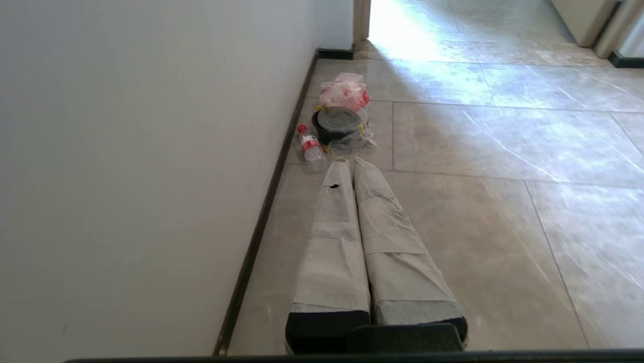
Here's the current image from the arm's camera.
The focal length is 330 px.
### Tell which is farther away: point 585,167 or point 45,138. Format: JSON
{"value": "point 585,167"}

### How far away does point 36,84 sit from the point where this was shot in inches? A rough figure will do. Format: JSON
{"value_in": 11}

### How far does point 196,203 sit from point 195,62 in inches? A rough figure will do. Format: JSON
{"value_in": 9}

